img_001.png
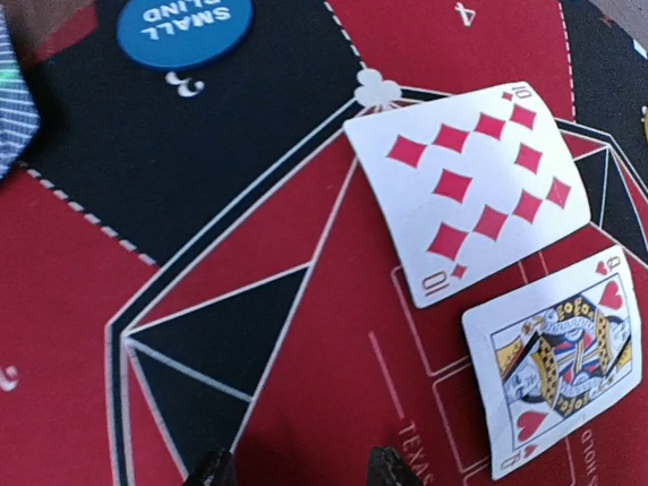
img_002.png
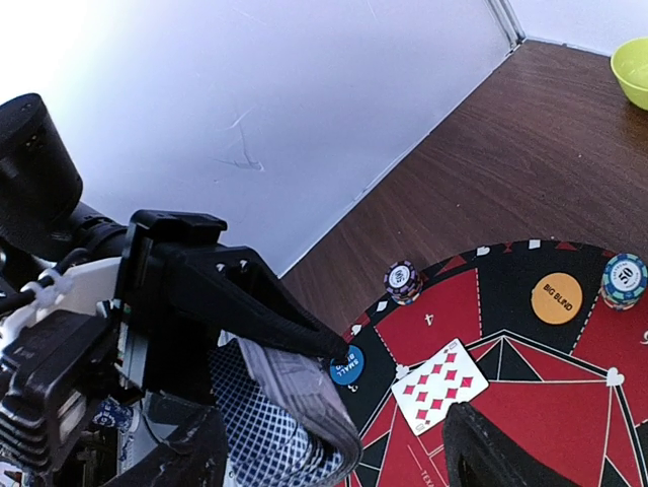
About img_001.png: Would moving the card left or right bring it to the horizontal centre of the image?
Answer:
left
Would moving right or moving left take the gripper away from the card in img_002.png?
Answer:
left
